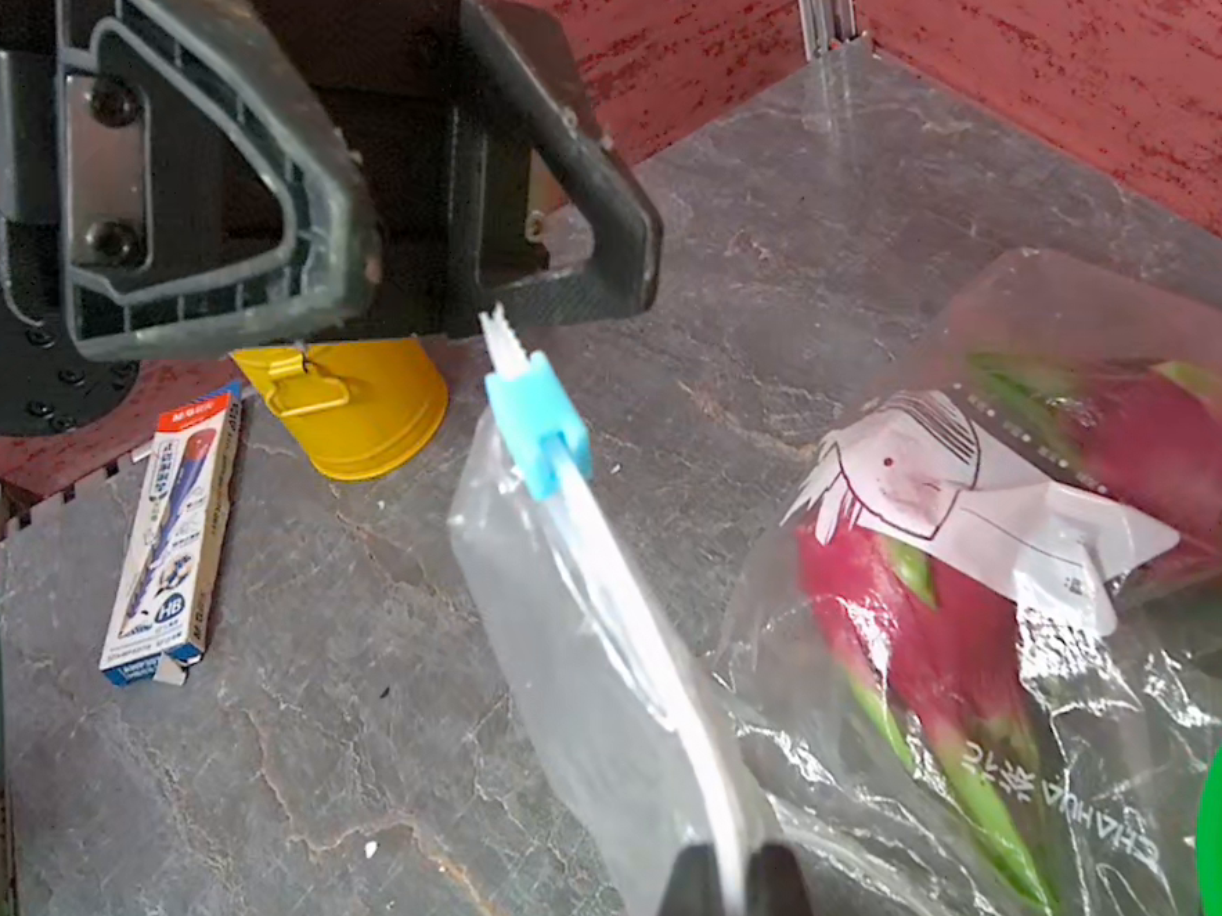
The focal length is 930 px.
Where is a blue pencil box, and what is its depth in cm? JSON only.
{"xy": [175, 543], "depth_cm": 54.4}
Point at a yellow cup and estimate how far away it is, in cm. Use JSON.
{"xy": [361, 424], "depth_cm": 54.0}
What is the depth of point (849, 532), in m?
0.381
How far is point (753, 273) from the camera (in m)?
0.627
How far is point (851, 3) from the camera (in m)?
0.812
